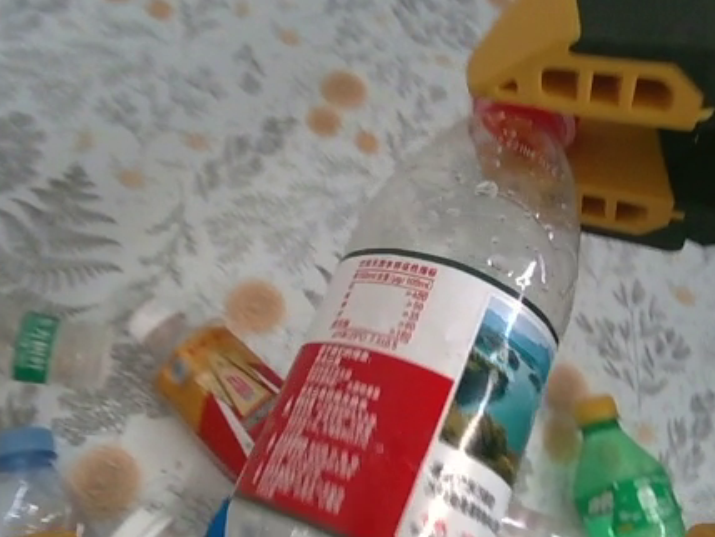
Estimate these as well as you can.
### The point at x=234, y=12 to the point at x=264, y=239, how far? Answer in inches.
It's about 8.7 in.

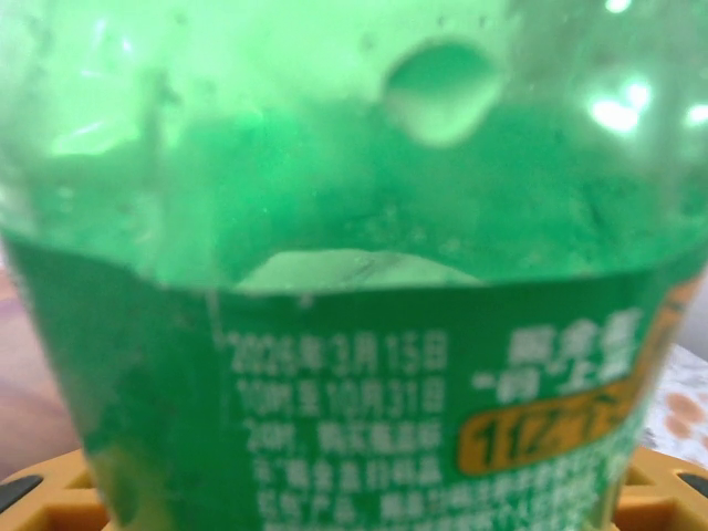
### The point at x=686, y=429 to the point at x=74, y=475, how far? Answer in inches.
It's about 28.5 in.

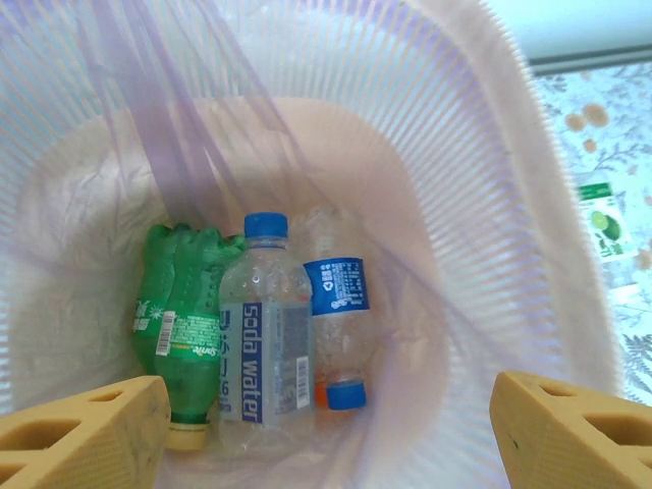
### The point at x=345, y=417 to the point at x=551, y=210, how far? Answer in inches.
It's about 8.2 in.

